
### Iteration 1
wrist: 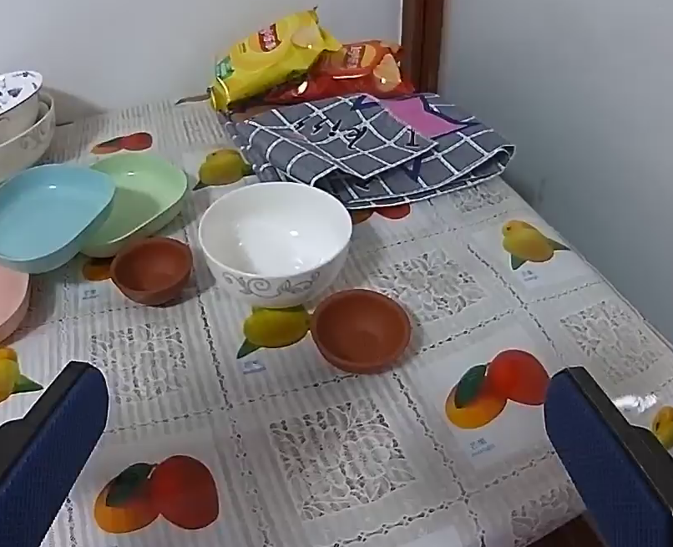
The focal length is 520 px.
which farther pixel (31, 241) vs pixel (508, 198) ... pixel (508, 198)
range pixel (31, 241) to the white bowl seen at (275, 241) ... 23 centimetres
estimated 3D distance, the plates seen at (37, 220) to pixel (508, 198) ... 48 centimetres

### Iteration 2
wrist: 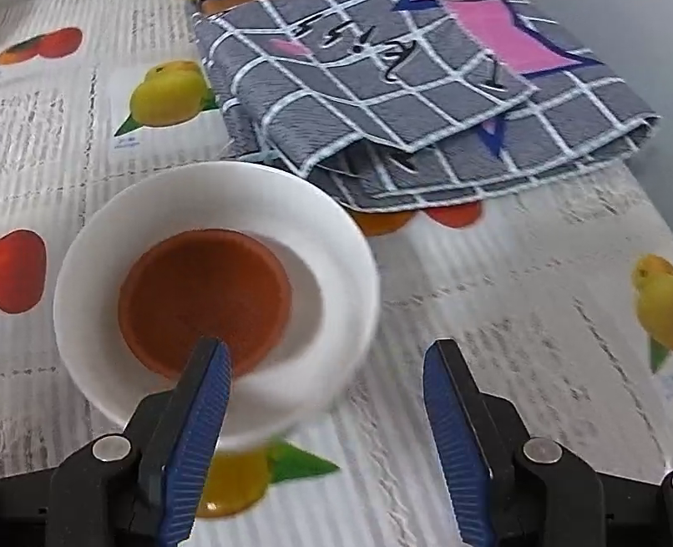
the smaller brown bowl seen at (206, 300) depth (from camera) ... 21 centimetres
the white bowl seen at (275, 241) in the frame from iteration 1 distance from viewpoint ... 46 centimetres

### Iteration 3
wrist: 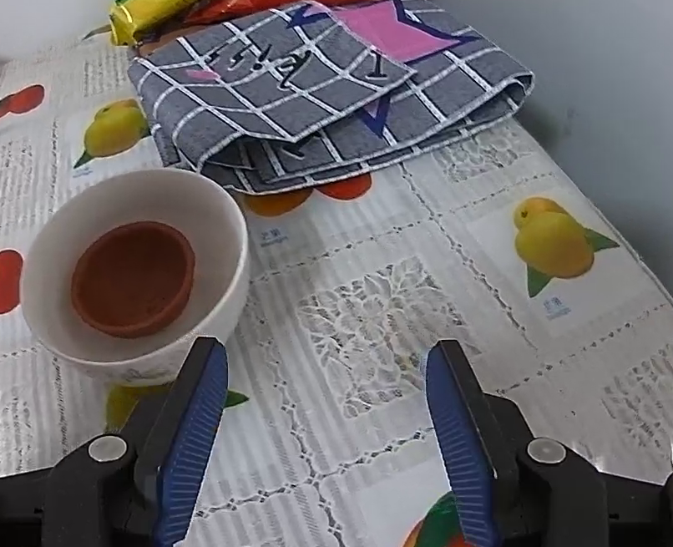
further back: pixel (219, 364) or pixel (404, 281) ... pixel (404, 281)

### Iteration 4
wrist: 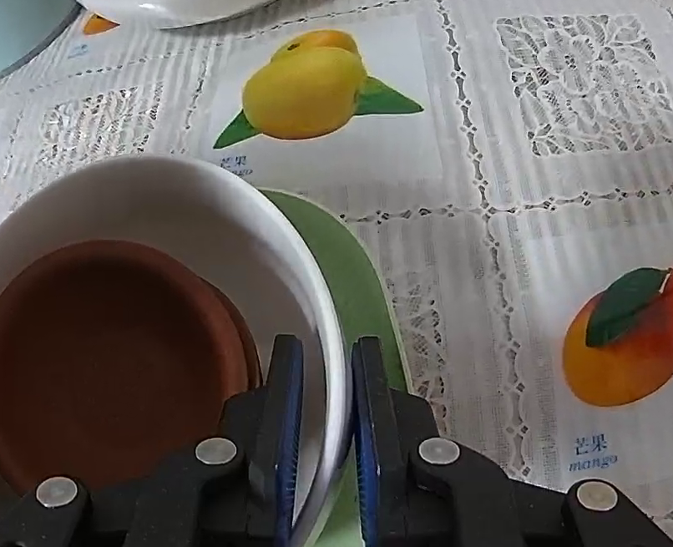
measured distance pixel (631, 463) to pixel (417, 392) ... 8 centimetres
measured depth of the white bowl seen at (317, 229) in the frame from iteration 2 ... 21 centimetres
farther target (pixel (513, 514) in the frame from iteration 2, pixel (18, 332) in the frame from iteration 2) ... pixel (18, 332) in the frame from iteration 2
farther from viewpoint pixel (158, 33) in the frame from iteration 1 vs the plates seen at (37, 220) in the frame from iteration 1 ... pixel (158, 33) in the frame from iteration 1
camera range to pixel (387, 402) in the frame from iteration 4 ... 9 centimetres
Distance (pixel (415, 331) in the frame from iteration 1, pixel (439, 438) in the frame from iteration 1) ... 9 centimetres
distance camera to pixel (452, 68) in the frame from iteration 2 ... 31 centimetres
